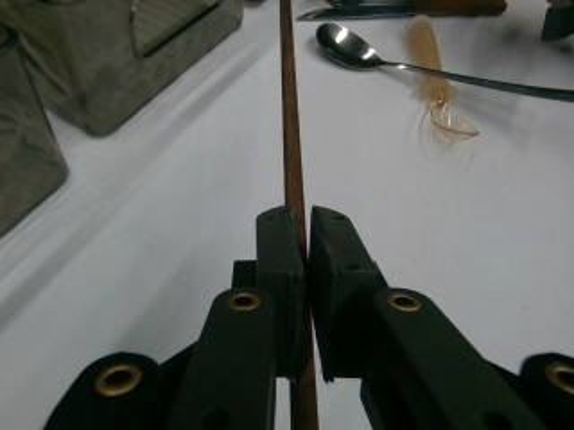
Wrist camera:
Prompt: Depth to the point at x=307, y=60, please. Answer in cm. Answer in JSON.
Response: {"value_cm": 27.8}

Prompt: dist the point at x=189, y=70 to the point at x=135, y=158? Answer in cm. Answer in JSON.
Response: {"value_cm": 7.9}

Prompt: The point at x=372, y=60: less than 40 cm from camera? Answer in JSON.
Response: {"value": true}

